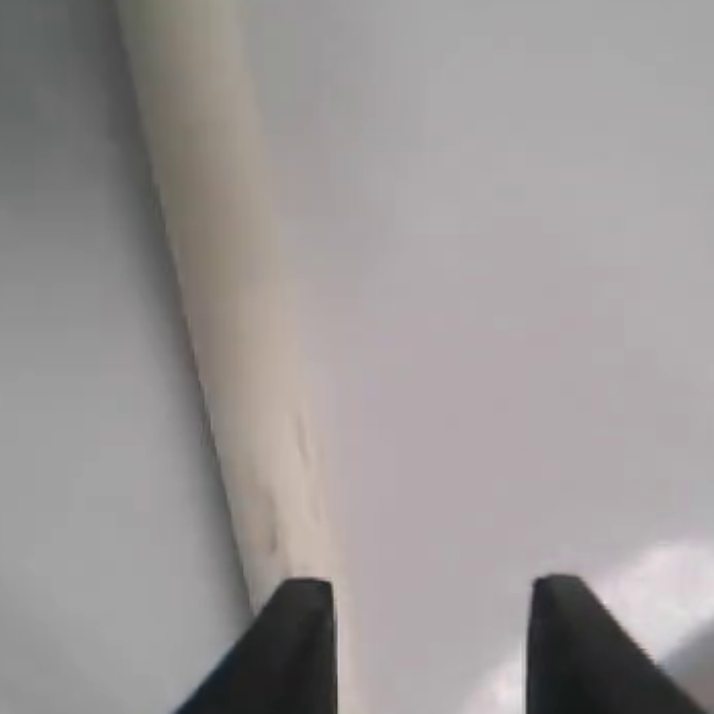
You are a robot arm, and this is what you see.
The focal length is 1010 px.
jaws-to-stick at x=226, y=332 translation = 30 millimeters to the left, then 29 millimeters up, then 39 millimeters forward
